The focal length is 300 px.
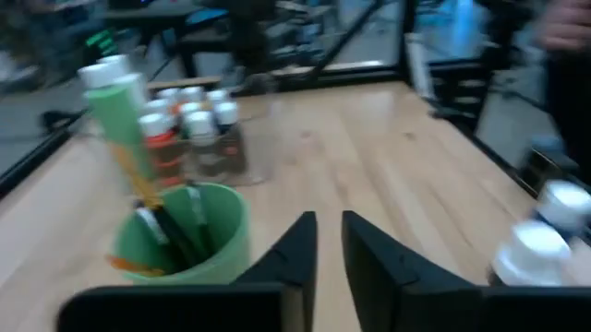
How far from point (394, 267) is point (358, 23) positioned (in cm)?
67.5

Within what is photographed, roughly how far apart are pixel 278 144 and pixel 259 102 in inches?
7.58

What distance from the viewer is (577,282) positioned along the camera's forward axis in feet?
0.911

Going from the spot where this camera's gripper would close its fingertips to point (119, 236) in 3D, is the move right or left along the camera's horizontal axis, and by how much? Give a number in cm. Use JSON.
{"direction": "left", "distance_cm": 12.6}

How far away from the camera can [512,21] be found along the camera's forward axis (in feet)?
2.187

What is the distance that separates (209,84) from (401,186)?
0.571 meters

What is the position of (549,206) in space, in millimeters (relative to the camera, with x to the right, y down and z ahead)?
(197, 29, 231)

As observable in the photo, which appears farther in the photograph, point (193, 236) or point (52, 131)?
point (52, 131)

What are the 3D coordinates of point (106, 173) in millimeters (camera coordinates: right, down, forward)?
(-310, 7, 480)

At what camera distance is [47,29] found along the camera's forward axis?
12.155 feet

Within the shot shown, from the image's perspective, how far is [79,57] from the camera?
4.041 meters

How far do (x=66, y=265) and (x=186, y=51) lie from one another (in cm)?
94.1

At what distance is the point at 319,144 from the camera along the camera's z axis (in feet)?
1.681

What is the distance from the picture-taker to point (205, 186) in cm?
23.1

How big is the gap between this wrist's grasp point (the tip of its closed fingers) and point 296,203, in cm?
28.5

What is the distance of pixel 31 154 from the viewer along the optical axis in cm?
52.4

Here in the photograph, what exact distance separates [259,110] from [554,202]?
0.526 m

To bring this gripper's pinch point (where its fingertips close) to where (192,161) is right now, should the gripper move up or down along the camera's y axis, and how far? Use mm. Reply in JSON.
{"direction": "up", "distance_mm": 29}

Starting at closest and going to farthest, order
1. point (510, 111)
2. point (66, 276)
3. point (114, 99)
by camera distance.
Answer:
1. point (66, 276)
2. point (114, 99)
3. point (510, 111)

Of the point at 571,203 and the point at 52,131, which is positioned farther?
the point at 52,131

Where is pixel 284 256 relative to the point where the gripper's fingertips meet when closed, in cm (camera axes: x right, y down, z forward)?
(-1.3, 0.1, -4.0)

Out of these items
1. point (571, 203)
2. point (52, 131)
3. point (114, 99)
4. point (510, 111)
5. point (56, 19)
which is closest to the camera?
point (571, 203)

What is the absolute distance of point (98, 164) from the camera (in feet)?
1.661

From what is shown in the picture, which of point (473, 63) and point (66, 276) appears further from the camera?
point (473, 63)

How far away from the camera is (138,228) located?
21.0 cm

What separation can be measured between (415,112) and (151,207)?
1.693 ft

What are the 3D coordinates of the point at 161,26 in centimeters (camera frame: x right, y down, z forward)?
(-50.1, -52.5, 108.6)
